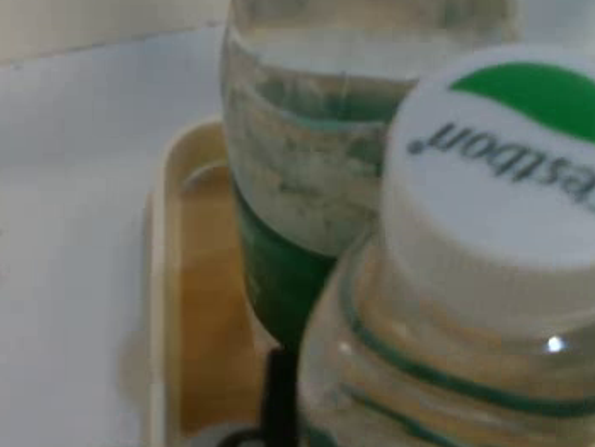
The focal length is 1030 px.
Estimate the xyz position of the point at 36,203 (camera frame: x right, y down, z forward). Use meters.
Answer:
(-0.085, -0.006, 0.332)

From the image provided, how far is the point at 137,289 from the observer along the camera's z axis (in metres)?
0.318

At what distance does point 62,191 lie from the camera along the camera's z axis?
33.5 centimetres

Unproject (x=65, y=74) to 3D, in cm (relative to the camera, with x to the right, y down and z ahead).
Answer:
(-8.1, -5.2, 35.7)

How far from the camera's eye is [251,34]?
6.94 inches

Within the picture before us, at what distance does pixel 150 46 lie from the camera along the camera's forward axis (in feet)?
1.189

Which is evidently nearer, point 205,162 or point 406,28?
point 406,28

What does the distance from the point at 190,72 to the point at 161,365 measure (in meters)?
0.116

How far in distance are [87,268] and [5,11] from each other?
0.090m

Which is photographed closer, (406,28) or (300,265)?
(406,28)

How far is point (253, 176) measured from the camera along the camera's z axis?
0.197 meters

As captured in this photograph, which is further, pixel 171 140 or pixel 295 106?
pixel 171 140

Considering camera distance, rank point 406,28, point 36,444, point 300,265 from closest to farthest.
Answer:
point 406,28 → point 300,265 → point 36,444

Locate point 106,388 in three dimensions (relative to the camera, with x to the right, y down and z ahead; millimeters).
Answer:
(-56, 49, 303)

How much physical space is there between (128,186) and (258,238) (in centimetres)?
13.2

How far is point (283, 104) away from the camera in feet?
0.582

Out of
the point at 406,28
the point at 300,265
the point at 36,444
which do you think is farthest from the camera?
the point at 36,444

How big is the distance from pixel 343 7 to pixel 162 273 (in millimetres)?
157

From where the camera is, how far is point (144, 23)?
358 millimetres

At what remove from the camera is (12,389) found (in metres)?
0.303

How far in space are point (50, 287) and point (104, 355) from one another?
0.097 feet

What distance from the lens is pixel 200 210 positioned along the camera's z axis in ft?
1.076
